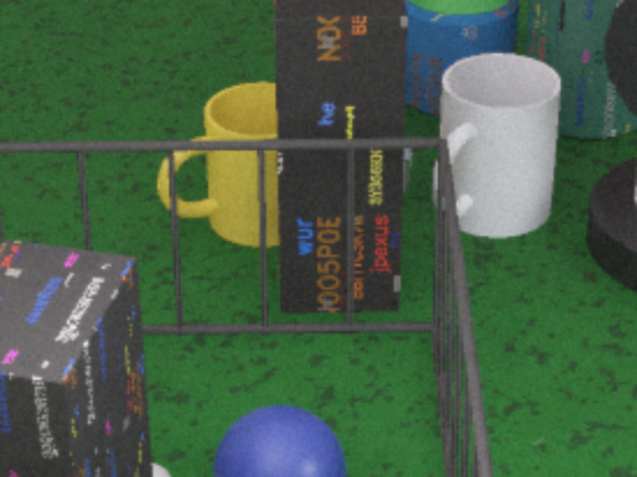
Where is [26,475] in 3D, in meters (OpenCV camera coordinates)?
(-0.127, 0.103, 0.797)

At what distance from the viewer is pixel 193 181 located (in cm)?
122.2

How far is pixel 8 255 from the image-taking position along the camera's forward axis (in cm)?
84.1

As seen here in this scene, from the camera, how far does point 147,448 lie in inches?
35.26

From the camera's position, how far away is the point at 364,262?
107.8 cm

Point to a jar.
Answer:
[580, 15]

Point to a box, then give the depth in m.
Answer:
(42, 424), 0.778 m

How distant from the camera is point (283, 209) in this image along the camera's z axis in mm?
1056

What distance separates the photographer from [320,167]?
1041 mm

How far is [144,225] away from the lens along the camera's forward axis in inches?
46.35

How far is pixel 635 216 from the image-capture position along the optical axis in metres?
1.120
